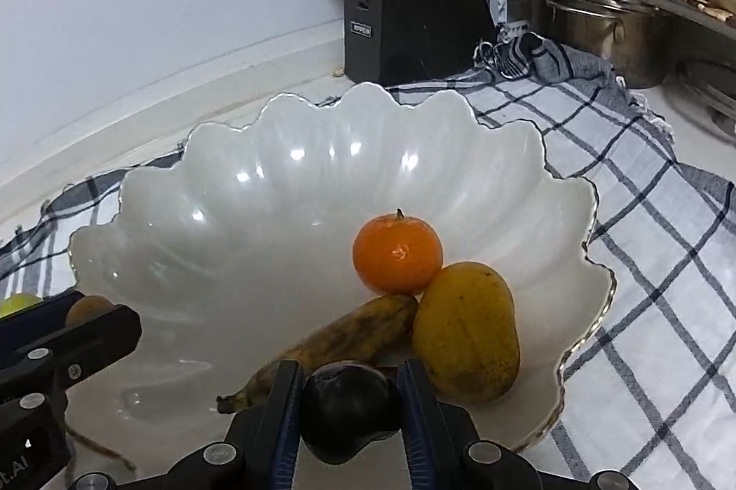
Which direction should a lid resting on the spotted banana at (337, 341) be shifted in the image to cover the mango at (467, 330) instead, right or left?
right

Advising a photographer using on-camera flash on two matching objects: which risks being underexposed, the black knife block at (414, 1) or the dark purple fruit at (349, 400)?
the black knife block

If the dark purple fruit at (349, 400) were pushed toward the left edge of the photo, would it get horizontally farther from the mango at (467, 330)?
yes

